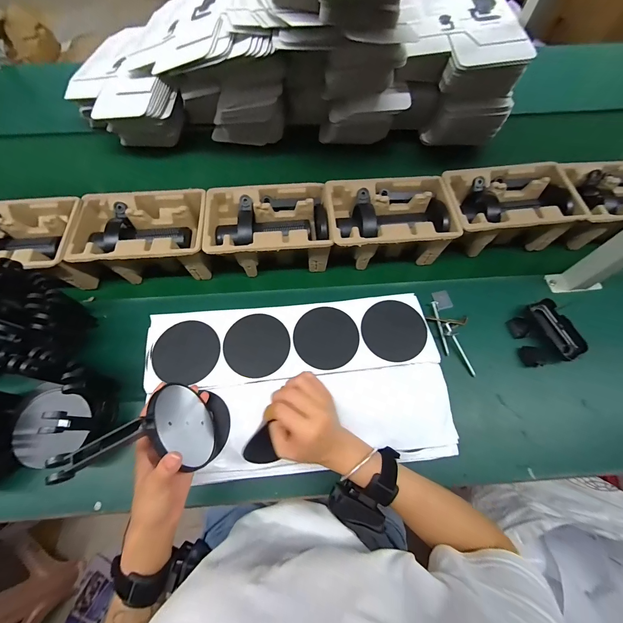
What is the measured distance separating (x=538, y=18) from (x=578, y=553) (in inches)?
92.14

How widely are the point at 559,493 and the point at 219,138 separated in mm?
1073

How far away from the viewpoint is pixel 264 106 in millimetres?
682

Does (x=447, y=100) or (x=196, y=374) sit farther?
(x=447, y=100)

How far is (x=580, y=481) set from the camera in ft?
2.16

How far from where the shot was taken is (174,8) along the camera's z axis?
2.461 feet

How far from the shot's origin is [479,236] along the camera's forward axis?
55.9cm

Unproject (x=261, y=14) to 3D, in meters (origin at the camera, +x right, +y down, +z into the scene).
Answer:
(-0.103, -0.604, 0.606)

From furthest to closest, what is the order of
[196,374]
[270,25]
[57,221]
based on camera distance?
1. [270,25]
2. [57,221]
3. [196,374]

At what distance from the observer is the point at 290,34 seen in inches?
23.29

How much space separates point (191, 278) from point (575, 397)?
27.76 inches

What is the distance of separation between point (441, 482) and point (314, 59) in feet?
2.88

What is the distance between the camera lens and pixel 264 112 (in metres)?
0.69

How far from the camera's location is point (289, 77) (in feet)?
2.33

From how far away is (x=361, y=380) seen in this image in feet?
1.39

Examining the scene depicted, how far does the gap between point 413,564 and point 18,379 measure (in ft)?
2.14

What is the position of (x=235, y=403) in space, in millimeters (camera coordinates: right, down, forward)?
(-104, 126, 407)

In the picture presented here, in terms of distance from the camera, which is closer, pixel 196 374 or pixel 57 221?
pixel 196 374

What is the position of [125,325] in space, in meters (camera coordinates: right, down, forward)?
(-0.346, 0.026, 0.556)

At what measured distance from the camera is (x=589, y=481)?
0.65 metres

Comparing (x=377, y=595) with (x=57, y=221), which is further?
(x=57, y=221)

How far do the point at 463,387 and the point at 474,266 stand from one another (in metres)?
0.25

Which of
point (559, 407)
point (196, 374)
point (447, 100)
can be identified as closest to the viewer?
point (196, 374)
